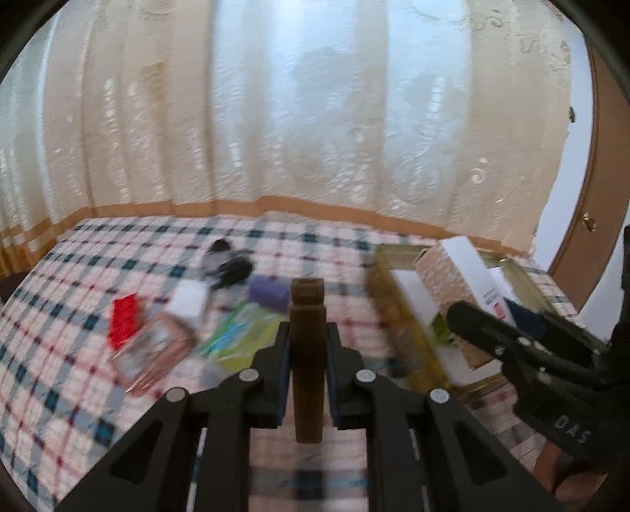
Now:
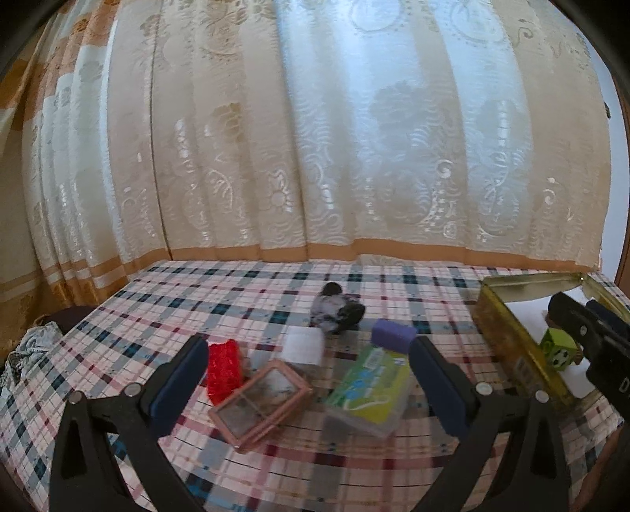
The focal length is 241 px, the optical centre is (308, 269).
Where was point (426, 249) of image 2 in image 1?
[332, 210]
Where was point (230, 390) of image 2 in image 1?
[125, 341]
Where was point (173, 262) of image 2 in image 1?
[96, 219]
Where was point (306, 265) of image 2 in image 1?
[213, 220]
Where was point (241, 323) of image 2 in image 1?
[145, 277]
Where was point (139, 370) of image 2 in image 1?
[61, 328]
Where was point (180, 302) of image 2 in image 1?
[97, 259]
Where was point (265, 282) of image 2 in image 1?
[172, 238]
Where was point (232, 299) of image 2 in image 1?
[141, 255]
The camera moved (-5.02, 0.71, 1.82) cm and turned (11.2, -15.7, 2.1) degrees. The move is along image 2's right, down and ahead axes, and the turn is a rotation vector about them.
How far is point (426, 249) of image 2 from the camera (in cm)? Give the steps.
Match in image 1: (332, 210)
Lens distortion: too large to triangulate
Estimated depth ≈ 37.7 cm
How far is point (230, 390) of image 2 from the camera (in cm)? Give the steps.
Match in image 1: (125, 341)
Lens distortion: too large to triangulate
Estimated depth ≈ 16.8 cm
